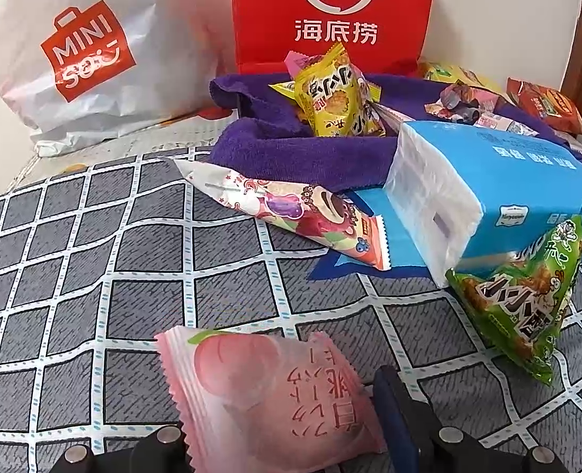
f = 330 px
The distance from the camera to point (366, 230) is 169 mm.
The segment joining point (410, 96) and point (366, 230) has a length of 279 mm.
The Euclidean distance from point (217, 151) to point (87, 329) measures 128 mm.
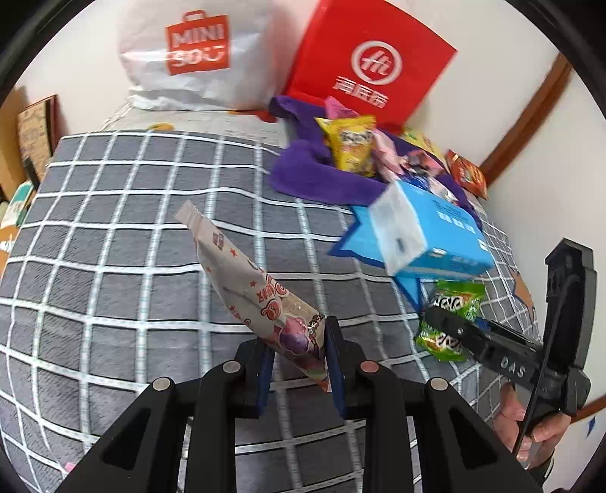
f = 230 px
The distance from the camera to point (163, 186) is 175 mm.
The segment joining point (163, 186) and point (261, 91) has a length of 239 mm.
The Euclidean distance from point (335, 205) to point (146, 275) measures 187 mm.
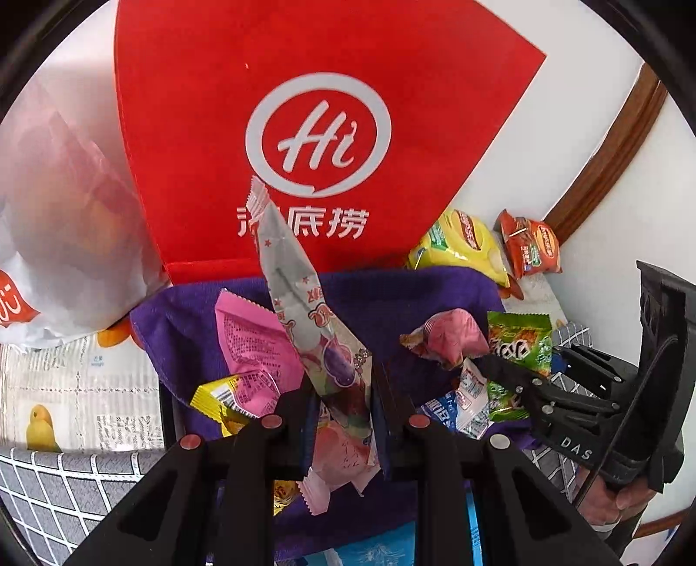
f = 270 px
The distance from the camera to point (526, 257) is 375 mm.
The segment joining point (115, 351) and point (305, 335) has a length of 208 mm.
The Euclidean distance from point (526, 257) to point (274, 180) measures 422 mm.
